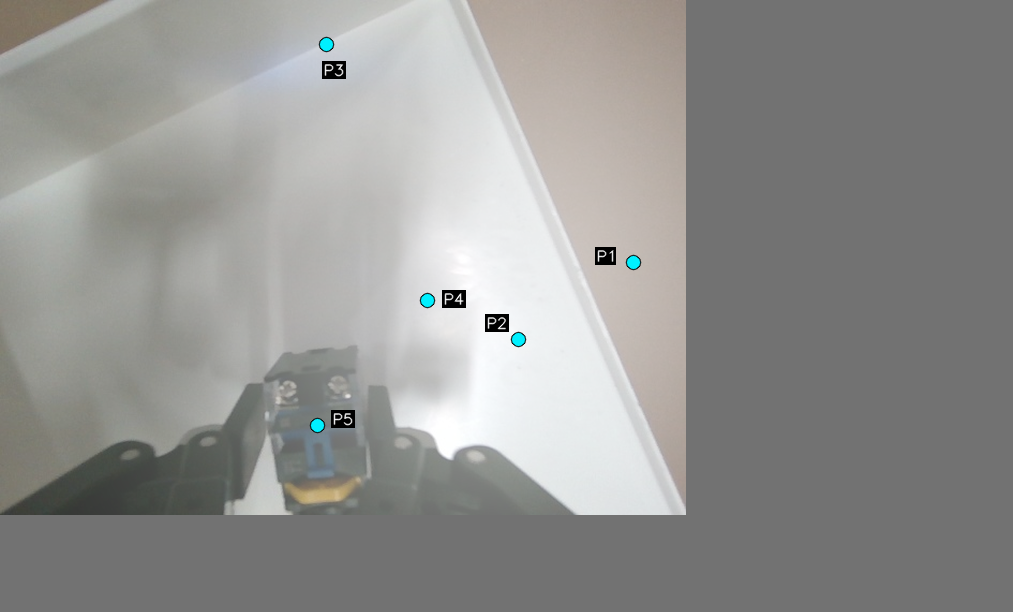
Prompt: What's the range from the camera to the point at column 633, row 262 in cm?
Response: 16.0 centimeters

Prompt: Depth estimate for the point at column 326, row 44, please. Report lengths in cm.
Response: 14.7 centimeters

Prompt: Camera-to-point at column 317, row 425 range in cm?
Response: 12.4 centimeters

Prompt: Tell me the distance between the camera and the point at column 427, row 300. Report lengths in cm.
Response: 15.1 centimeters

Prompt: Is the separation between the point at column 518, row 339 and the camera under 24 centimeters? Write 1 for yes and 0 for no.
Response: 1

